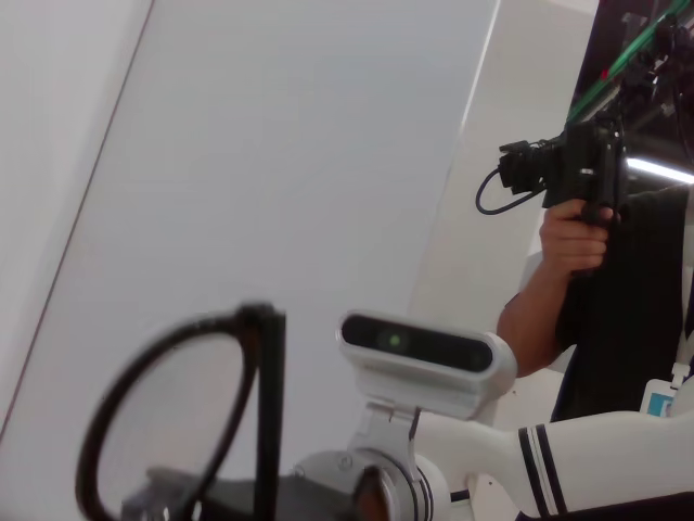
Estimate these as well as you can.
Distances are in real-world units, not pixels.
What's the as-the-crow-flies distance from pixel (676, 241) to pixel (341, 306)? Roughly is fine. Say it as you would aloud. four hundred eight millimetres
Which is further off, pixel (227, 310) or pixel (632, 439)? pixel (227, 310)
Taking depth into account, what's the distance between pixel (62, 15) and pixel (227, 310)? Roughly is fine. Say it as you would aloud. three hundred twenty-two millimetres
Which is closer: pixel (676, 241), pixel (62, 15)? pixel (62, 15)
